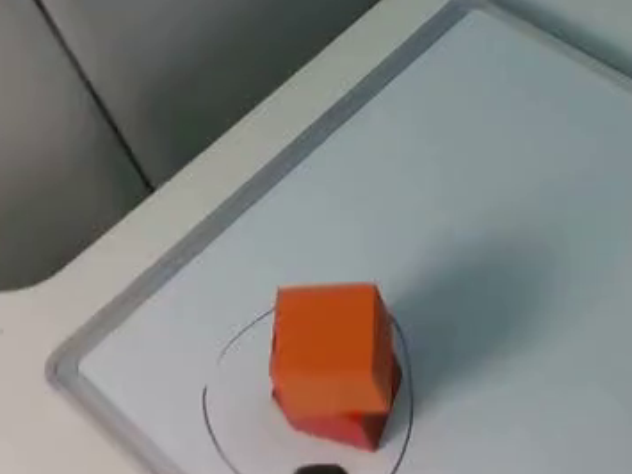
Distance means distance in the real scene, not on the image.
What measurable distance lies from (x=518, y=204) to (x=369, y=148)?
0.357 feet

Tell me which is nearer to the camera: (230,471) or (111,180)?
(230,471)

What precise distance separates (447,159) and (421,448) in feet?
0.638

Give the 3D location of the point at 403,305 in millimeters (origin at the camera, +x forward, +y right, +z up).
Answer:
(633, 51, -40)

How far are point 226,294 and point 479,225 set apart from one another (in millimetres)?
159

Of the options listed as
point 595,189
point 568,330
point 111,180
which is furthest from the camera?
point 111,180

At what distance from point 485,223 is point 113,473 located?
0.257 metres

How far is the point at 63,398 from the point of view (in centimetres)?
65.3

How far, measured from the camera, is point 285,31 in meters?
0.831

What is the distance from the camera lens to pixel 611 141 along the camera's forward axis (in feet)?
2.190

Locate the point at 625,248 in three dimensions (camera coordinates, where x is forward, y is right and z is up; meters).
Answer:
(0.623, 0.180, -0.007)

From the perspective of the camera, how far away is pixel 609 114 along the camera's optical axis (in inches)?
26.75

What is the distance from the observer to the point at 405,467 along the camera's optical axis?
0.578 metres

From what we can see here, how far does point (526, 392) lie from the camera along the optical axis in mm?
586

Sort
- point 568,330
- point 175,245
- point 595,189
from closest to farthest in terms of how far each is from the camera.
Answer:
point 568,330 < point 595,189 < point 175,245

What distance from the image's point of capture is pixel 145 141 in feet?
2.624

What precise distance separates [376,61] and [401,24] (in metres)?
0.041

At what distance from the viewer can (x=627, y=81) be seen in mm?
691

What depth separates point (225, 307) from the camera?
66.2 cm

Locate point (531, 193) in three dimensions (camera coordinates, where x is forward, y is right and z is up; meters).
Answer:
(0.658, 0.131, 0.027)

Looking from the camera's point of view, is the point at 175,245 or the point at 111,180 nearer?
the point at 175,245

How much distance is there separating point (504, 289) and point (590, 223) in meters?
0.067

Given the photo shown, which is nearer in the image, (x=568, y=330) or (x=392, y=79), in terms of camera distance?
(x=568, y=330)
